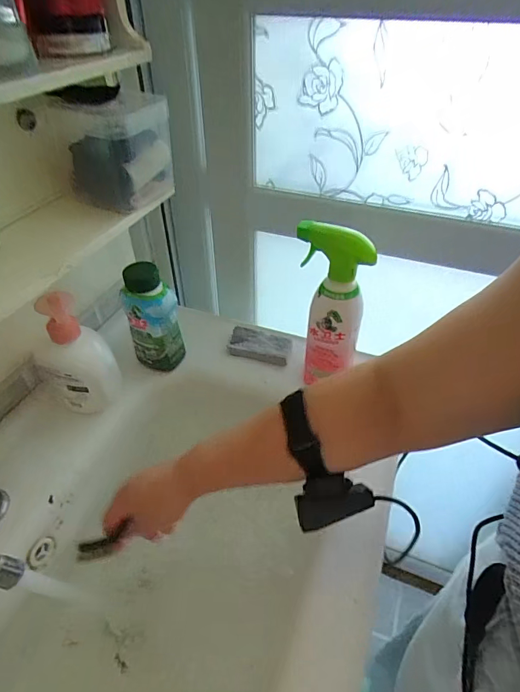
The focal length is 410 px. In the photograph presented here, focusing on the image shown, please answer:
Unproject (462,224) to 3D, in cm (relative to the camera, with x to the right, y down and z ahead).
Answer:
(26.3, -15.8, 53.7)

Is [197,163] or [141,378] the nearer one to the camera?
[141,378]

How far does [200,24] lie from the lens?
52.7 centimetres

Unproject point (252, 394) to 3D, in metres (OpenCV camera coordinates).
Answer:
(-0.011, 0.070, 0.595)

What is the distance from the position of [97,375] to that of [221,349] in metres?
0.189

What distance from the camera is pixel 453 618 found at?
476 millimetres

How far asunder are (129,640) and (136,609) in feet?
0.089

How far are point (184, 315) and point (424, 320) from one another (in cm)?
37.2

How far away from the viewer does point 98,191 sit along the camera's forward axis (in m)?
0.474

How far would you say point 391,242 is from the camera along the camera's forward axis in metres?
0.584

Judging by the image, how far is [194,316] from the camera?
0.685m

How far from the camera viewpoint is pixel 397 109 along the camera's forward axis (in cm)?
50.3

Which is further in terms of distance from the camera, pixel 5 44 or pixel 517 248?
pixel 517 248

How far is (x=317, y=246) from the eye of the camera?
470 millimetres

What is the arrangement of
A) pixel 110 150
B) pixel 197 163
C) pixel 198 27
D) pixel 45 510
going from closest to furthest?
1. pixel 110 150
2. pixel 45 510
3. pixel 198 27
4. pixel 197 163

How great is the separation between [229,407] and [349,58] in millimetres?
457

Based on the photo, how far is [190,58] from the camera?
1.818 ft

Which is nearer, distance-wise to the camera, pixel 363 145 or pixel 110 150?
pixel 110 150

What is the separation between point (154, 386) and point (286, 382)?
0.187m

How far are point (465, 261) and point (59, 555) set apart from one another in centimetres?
62.2

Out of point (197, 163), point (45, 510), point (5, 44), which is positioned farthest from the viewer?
point (197, 163)

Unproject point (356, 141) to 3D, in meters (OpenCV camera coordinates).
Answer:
(0.122, -0.258, 0.523)

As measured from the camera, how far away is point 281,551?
46.1 cm
